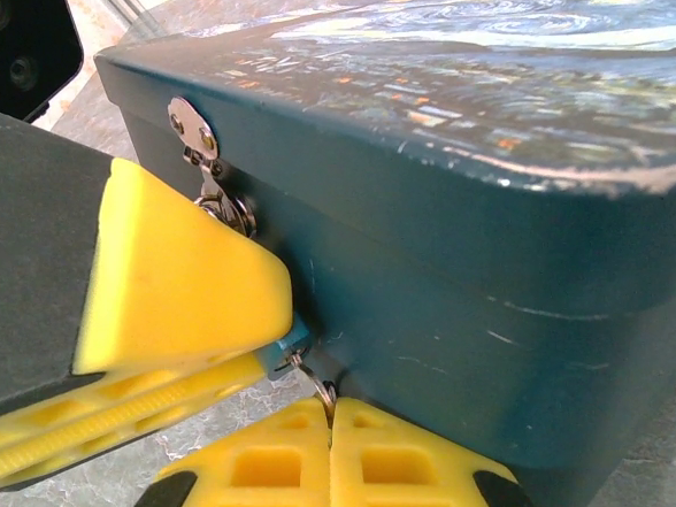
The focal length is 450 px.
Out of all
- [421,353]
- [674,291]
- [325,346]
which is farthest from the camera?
[325,346]

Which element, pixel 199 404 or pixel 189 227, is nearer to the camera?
pixel 189 227

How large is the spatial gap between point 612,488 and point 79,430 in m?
0.137

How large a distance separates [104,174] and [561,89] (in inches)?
2.79

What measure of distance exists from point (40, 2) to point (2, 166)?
76 mm

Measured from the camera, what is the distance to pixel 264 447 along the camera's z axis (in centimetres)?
7.1

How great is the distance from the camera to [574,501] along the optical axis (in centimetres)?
7.8

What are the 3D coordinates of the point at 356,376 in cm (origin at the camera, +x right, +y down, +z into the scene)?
(0.4, 2.5, 9.2)

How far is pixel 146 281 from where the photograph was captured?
0.225 ft

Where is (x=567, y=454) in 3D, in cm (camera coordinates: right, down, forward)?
(3.4, 3.0, 6.7)

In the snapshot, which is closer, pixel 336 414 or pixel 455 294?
pixel 455 294

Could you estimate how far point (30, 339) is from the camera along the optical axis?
0.060 metres

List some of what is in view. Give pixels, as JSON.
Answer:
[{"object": "thin wire ring", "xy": [319, 385]}]

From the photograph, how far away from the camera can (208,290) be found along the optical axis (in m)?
0.076

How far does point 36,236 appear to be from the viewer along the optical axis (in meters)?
0.065

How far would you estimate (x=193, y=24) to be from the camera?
53.2cm

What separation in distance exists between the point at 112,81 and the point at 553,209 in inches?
5.34

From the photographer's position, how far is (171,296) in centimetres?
7.1
